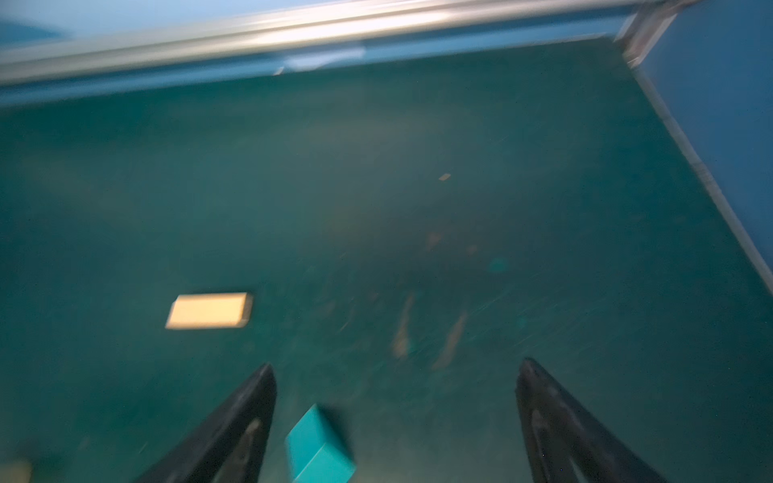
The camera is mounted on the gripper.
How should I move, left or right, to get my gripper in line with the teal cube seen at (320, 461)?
left
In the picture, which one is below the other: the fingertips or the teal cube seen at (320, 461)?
the teal cube seen at (320, 461)
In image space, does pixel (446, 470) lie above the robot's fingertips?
no
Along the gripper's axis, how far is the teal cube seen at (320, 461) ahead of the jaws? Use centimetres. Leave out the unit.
5
